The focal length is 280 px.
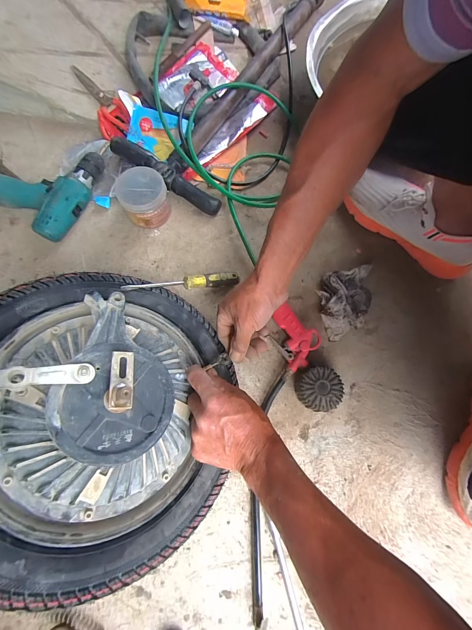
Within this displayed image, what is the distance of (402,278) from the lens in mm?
542

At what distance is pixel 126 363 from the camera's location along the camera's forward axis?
300 mm

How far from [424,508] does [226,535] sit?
320mm

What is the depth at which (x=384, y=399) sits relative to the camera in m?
0.488

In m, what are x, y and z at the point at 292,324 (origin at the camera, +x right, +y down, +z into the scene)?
(0.095, 0.017, 0.473)

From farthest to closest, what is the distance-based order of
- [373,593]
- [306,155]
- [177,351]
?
[177,351] → [306,155] → [373,593]

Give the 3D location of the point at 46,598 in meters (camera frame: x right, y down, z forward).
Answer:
(-0.170, 0.254, 0.253)

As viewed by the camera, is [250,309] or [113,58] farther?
[113,58]

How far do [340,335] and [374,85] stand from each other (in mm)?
338

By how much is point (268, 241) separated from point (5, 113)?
2.226 feet

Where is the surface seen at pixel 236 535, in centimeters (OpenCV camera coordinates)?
(0.1, 32.4, 41.6)

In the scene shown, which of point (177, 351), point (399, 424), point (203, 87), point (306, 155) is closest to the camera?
point (306, 155)

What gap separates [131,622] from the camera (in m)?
0.387

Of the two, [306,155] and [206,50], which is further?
[206,50]

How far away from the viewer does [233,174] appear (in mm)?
554

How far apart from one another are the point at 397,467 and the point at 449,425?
0.125 meters

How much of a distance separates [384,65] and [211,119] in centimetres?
40.0

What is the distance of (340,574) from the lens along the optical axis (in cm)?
20.9

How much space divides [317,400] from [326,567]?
23.7 cm

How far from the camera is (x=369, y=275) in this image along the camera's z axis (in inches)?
20.71

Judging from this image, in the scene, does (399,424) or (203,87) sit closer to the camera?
(399,424)

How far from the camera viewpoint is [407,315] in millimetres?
530

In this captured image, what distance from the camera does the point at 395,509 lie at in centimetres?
44.9
